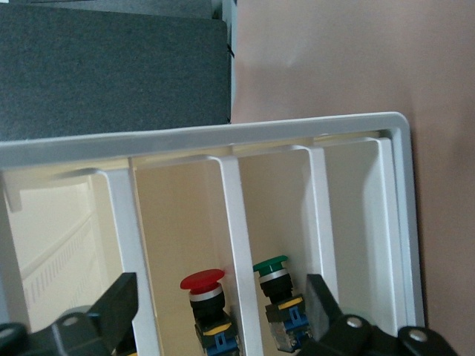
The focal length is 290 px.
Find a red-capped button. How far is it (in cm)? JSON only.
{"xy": [202, 285], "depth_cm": 23.4}
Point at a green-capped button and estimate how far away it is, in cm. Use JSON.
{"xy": [271, 266], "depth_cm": 26.7}
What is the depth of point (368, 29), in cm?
26.3
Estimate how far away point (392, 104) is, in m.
0.25
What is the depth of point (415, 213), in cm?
23.5
